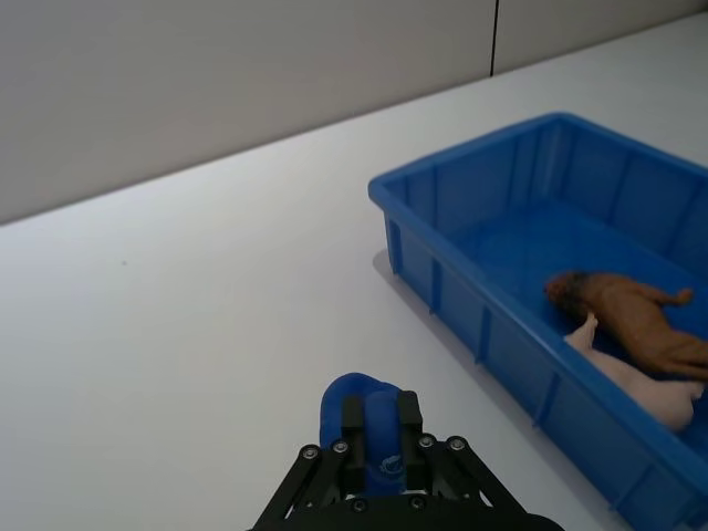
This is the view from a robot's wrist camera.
Estimate depth: point (509, 79).
a. 1.878 m
b. 1.031 m
c. 3.421 m
d. 0.566 m
d

Quick one: how much further out is point (239, 95) than point (493, 240)?
a. 0.185 m
b. 0.112 m
c. 0.068 m
d. 0.307 m
b

How far does point (47, 121) lie from the point of view of this shot?
a. 0.759 m
b. 0.365 m
b

What depth would a depth sensor at the camera report for point (34, 77)?
a. 0.347 m
b. 0.654 m
c. 0.184 m
d. 1.233 m
a

Depth of point (261, 168) from the viewer?
a. 0.436 m
b. 0.882 m
a

